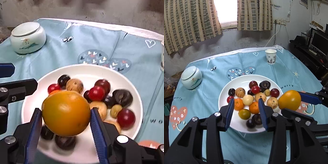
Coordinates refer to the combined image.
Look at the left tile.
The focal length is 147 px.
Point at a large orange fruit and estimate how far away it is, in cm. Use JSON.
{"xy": [66, 113], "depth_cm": 10.3}
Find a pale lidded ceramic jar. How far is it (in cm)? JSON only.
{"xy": [28, 38], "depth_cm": 48.0}
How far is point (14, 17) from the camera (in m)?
1.428
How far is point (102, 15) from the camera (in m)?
1.056
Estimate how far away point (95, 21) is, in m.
1.114
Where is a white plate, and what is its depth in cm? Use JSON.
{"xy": [119, 81], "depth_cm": 34.4}
